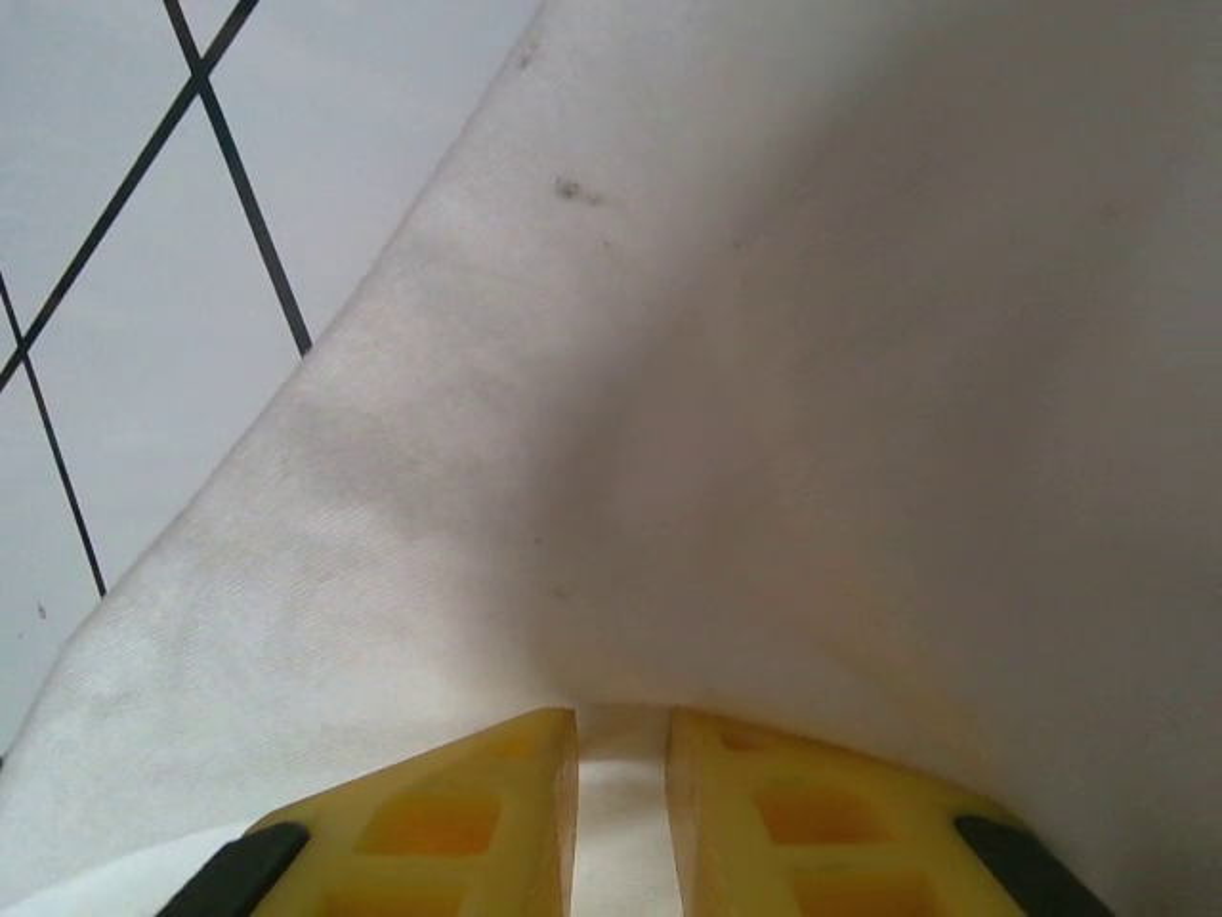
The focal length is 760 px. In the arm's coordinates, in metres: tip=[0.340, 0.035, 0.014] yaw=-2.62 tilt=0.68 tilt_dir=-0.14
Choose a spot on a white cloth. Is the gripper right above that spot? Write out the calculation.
White cloth: at (766, 381)
Spot straight below the gripper: (672, 713)
Gap right in the image ≈ 0.014 m
Gap up in the image ≈ 0.044 m
Image right, in the arm's axes = (cos(yaw), sin(yaw)) = (cos(-2.62), sin(-2.62)) = (-0.867, -0.498)
Image up, in the arm's axes = (-sin(yaw), cos(yaw)) = (0.498, -0.867)
Move = gap right × image right + gap up × image up = 0.014 × (-0.867, -0.498) + 0.044 × (0.498, -0.867) = (0.010, -0.045) m
Target = tip + move = (0.340, 0.035) + (0.010, -0.045) = (0.350, -0.010) m
Length of the move = √(0.010² + (-0.045)²) = 0.046 m
Lined up (within 0.02 m)? 0.046 ≥ 0.02, so no
